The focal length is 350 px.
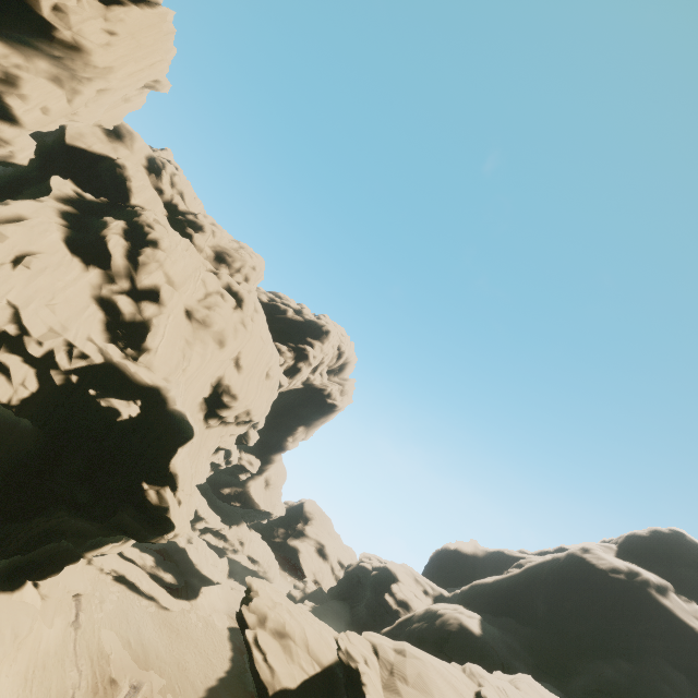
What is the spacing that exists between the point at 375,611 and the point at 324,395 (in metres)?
32.8

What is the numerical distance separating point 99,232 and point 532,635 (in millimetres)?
61517

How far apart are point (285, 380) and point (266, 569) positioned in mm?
45215

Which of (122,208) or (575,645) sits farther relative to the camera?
(575,645)

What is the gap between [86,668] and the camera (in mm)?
30859

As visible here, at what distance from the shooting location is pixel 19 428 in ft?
61.3

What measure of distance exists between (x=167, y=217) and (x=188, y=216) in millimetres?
2947

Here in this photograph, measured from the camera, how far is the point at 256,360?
3547 centimetres

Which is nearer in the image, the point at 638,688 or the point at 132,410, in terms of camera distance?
the point at 132,410

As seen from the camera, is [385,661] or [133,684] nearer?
[385,661]

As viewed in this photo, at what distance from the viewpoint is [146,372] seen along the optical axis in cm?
2194

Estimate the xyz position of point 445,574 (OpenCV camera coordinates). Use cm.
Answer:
(1941, 4529, 7019)

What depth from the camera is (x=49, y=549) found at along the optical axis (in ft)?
93.6

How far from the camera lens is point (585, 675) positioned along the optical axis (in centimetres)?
3534

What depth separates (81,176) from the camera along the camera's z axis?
33906 millimetres

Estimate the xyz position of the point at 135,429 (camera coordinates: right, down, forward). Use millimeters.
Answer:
(-11808, 4439, 19328)

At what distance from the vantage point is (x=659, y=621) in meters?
38.7

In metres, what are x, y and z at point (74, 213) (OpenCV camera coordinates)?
(-22.68, -11.23, 28.86)

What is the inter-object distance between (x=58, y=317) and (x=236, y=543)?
2261 inches

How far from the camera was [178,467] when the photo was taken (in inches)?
794

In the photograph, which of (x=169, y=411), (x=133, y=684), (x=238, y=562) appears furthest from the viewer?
(x=238, y=562)

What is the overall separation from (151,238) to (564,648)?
2384 inches

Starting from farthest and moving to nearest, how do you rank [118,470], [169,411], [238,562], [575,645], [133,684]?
[238,562]
[575,645]
[133,684]
[169,411]
[118,470]
